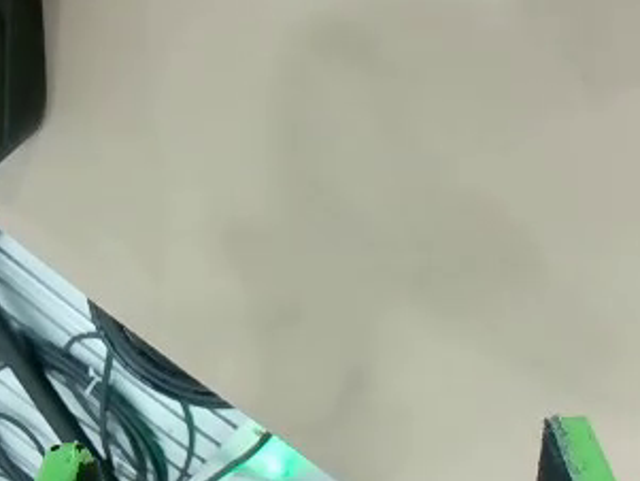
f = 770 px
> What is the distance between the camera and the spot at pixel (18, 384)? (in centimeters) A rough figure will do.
I'd estimate 66 cm.
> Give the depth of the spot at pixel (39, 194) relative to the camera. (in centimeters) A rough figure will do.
34 cm, roughly.
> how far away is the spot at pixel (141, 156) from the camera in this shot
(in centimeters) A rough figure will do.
About 31 cm.
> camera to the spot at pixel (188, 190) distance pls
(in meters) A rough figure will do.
That's 0.32 m.
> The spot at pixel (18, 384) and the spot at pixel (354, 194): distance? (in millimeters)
About 494 mm, straight-line.
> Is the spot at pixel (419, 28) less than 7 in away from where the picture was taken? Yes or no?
no
